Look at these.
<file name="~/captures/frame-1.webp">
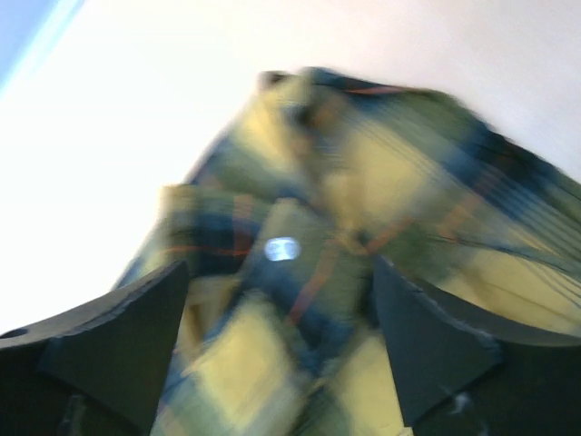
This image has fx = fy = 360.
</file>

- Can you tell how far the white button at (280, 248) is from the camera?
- 189 millimetres.
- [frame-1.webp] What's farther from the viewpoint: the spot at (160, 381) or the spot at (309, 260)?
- The spot at (309, 260).
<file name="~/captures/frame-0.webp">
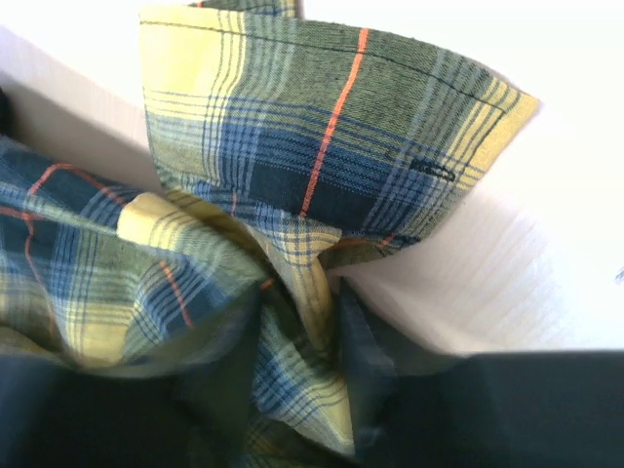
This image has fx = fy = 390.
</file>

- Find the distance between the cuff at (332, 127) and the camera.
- 108 millimetres.
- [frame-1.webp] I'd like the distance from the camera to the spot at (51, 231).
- 357 millimetres.
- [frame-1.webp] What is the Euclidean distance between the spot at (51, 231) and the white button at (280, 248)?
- 290 millimetres.
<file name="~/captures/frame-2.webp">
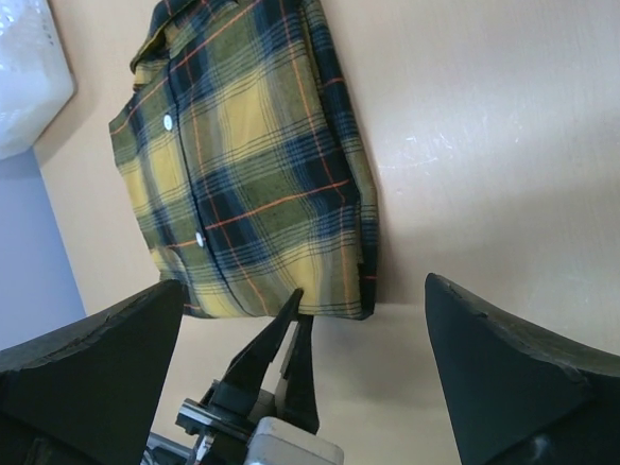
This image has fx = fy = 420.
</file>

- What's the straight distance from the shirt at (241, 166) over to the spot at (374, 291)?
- 133 millimetres.
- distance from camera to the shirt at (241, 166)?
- 321 millimetres.
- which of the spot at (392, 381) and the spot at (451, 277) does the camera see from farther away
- The spot at (392, 381).
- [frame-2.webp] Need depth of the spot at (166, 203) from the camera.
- 402 millimetres.
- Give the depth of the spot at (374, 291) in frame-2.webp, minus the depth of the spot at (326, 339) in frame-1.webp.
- 122 millimetres.
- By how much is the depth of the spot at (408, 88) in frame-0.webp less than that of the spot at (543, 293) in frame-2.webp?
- 130 millimetres.
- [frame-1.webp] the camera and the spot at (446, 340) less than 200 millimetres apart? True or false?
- True.
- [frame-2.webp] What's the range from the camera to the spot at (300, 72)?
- 276 millimetres.
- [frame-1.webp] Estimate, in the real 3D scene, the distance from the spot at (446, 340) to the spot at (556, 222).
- 142 millimetres.
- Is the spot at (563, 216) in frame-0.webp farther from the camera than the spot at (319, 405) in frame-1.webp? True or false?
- False.
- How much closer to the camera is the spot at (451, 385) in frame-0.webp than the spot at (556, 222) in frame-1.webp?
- 147 millimetres.
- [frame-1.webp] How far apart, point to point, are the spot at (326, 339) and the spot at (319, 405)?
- 54 millimetres.
